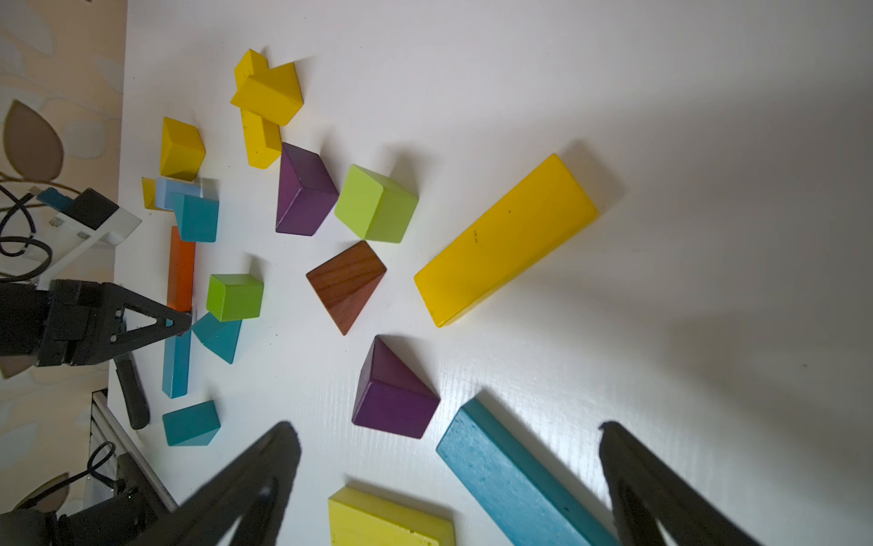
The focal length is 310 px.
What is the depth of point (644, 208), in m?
0.124
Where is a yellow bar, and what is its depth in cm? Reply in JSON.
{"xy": [547, 207], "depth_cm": 12.8}
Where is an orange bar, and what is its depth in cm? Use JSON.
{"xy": [180, 279], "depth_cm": 33.6}
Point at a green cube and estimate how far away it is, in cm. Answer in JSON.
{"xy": [374, 205], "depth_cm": 15.7}
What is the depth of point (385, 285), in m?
0.193
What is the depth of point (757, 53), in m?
0.107
